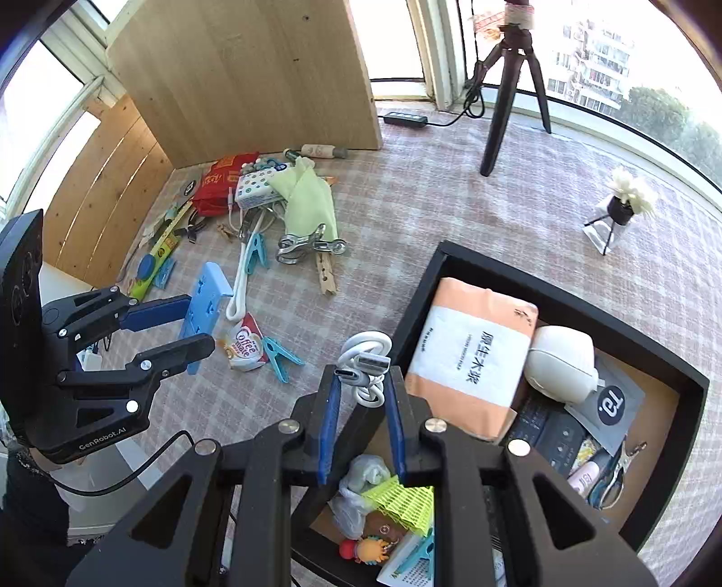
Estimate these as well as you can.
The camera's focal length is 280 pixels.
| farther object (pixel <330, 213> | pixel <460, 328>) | pixel <330, 213> |
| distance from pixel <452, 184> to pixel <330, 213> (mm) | 147 |
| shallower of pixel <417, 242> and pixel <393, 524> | pixel <393, 524> |
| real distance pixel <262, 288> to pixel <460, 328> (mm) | 231 |
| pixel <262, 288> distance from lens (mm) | 319 |
